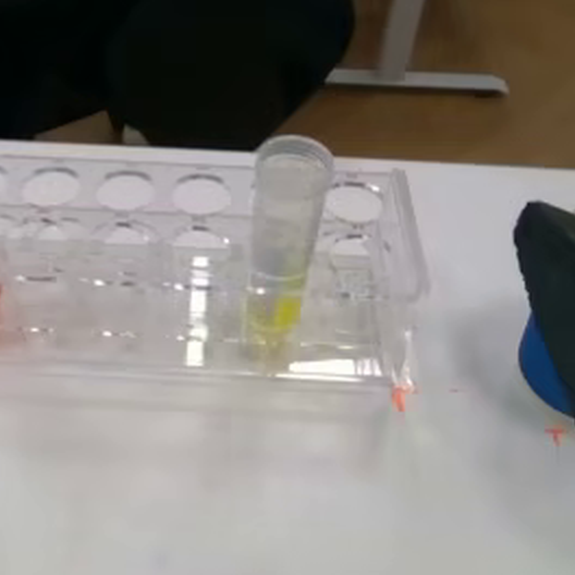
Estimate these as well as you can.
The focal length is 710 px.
Input: Planning a pinch grasp on the tube: how wide is it? In millimetres, please. A rough figure will do.
Output: 26
